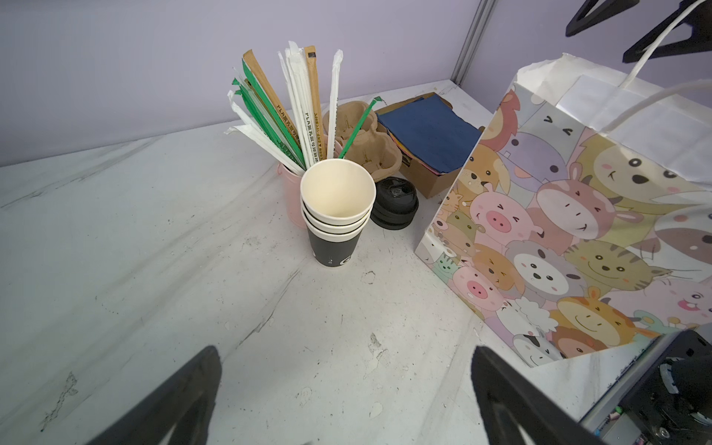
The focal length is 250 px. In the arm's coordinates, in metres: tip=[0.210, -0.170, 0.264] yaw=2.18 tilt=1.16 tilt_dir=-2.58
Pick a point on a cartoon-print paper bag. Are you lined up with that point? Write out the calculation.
Cartoon-print paper bag: pixel (567, 238)
Going straight down, the gripper lands at: (328, 413)
Error right in the picture ≈ 0.201 m
Error up in the picture ≈ 0.106 m
Picture right, in the arm's axes = (cos(yaw), sin(yaw)) = (cos(2.18), sin(2.18)) = (-0.572, 0.820)
Picture up, in the arm's axes = (-sin(yaw), cos(yaw)) = (-0.820, -0.572)
Move = error right * picture right + error up * picture up = 0.201 * (-0.572, 0.820) + 0.106 * (-0.820, -0.572) = (-0.202, 0.104) m
New position = tip + move = (0.210, -0.170) + (-0.202, 0.104) = (0.008, -0.066) m
Distance to move = sqrt((-0.202)^2 + 0.104^2) = 0.227 m
Lined up (within 0.02 m)? 0.227 >= 0.02, so no
